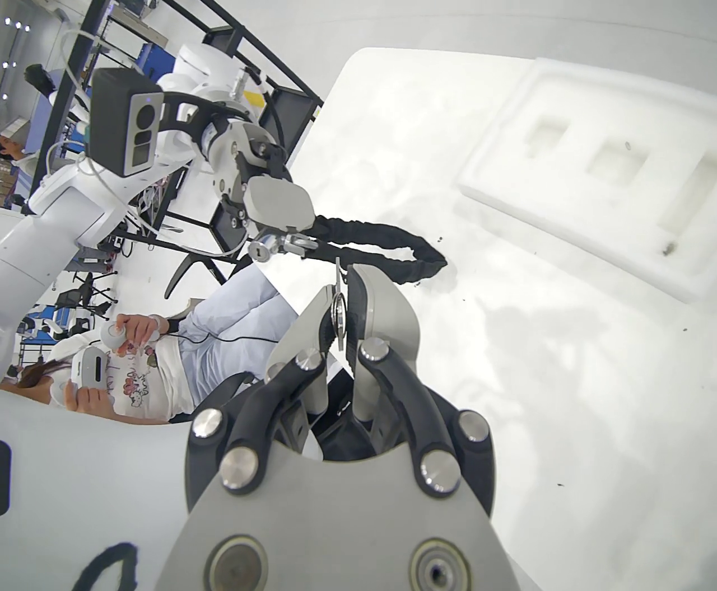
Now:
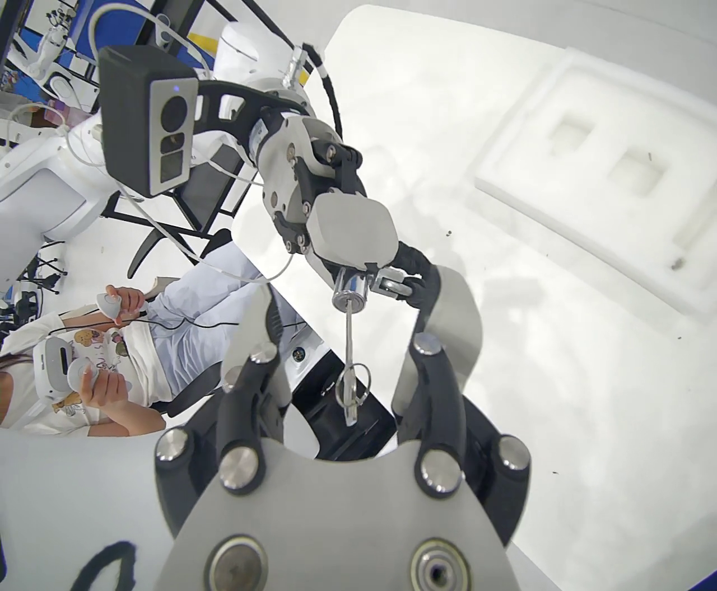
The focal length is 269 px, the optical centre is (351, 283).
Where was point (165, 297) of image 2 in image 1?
[194, 315]
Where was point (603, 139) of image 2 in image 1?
[579, 135]
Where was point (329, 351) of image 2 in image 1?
[342, 370]
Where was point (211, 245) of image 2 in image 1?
[236, 268]
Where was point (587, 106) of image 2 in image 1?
[561, 107]
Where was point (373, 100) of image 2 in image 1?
[370, 127]
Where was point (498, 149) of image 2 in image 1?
[478, 157]
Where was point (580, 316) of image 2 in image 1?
[574, 313]
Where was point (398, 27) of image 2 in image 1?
[391, 63]
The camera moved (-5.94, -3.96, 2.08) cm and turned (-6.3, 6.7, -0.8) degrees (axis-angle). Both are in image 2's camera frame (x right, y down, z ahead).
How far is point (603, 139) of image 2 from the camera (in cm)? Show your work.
Match in image 1: (579, 135)
Lens distortion: too large to triangulate
Estimated depth ≈ 30.5 cm
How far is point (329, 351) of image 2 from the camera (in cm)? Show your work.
Match in image 1: (342, 370)
Lens distortion: small
Without the rotation = (342, 370) rotated by (6.3, -6.7, 0.8) degrees = (310, 339)
Parallax in x = 310 - 329 = -19 px
Pixels from centre = 310 - 351 = -41 px
Depth = (focal length × move right - pixels from centre × move ahead) / parallax = (269 × (-5.94) - (-41) × 2.08) / (-19) = (-1597.86 - (-85.28)) / (-19) = -1512.58 / (-19) = 79.6 cm
